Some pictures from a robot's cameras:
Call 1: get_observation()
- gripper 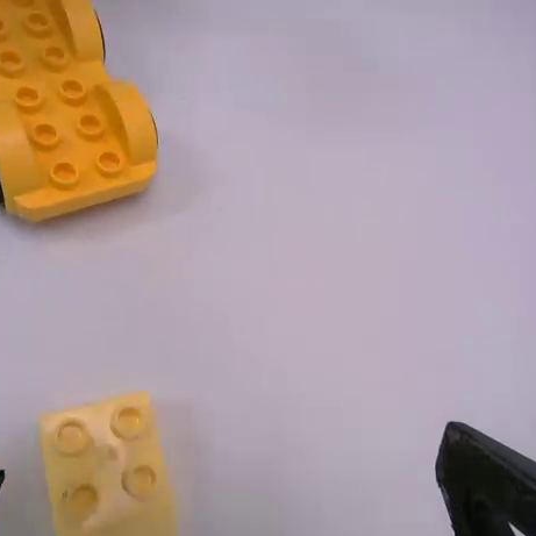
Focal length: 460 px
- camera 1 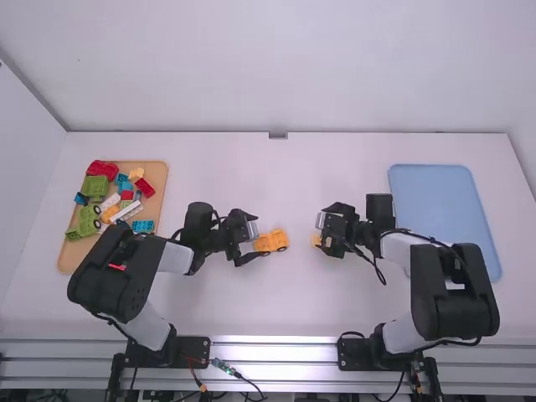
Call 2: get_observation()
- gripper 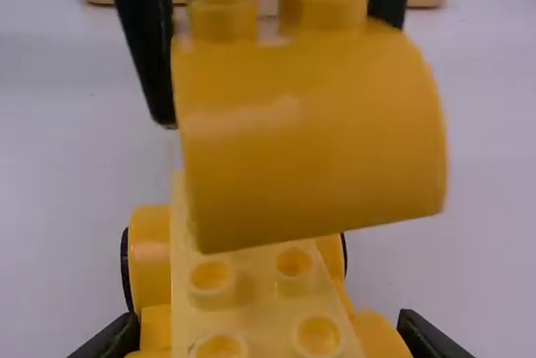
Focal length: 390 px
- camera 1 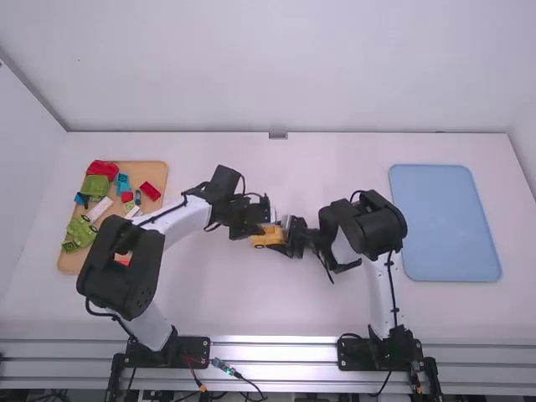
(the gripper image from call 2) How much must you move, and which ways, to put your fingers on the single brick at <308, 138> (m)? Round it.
0.00 to the right / 0.06 up / 0.02 back
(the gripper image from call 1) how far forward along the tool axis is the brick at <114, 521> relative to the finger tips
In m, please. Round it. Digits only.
0.01
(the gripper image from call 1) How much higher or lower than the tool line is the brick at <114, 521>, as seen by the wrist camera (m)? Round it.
0.04 down
